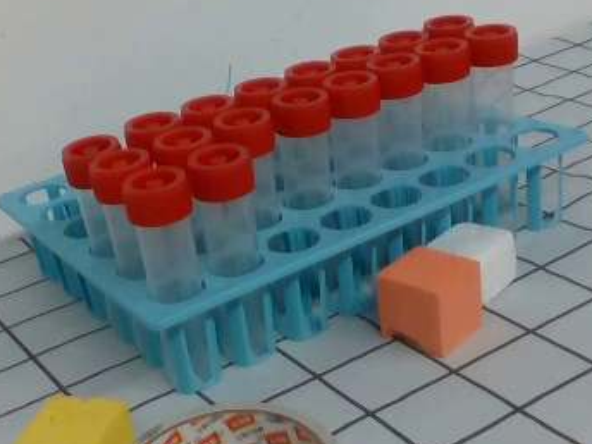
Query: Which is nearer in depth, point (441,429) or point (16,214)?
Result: Point (441,429)
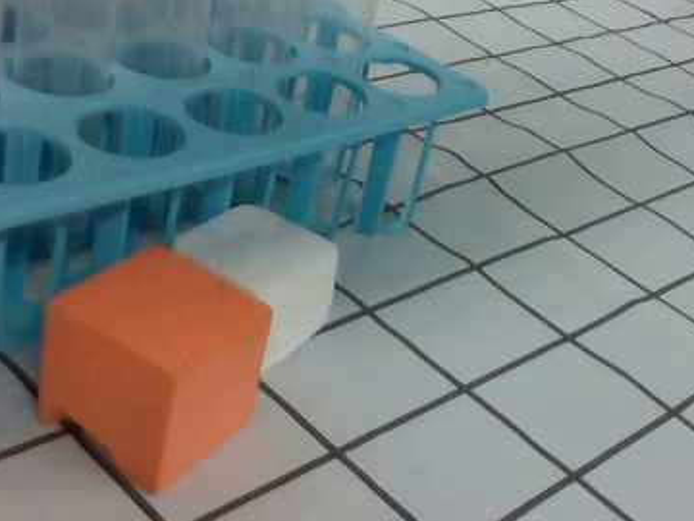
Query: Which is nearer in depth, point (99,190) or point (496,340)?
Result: Point (99,190)
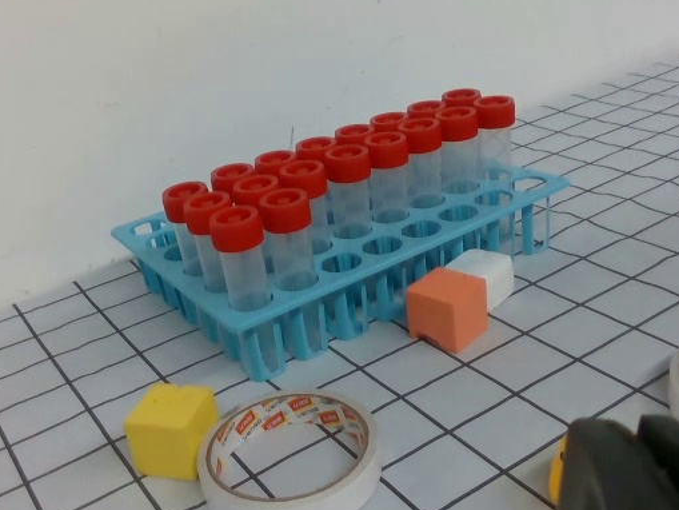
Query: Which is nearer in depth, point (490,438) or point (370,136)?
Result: Point (490,438)
